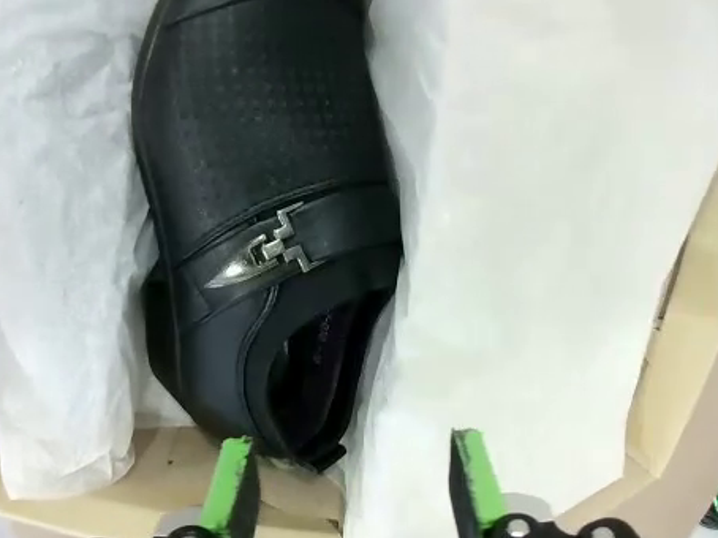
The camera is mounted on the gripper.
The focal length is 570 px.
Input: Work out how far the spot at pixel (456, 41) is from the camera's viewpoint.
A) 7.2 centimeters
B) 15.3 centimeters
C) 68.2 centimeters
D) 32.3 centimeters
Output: B) 15.3 centimeters
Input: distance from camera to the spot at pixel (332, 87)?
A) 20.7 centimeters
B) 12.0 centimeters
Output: A) 20.7 centimeters
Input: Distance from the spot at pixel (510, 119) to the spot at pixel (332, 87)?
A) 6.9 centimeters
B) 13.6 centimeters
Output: A) 6.9 centimeters
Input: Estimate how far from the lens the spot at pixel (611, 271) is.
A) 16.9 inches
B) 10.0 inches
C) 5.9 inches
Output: B) 10.0 inches
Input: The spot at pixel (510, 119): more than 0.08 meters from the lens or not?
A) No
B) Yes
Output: B) Yes
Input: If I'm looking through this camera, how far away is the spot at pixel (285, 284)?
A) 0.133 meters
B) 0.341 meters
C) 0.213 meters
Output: C) 0.213 meters
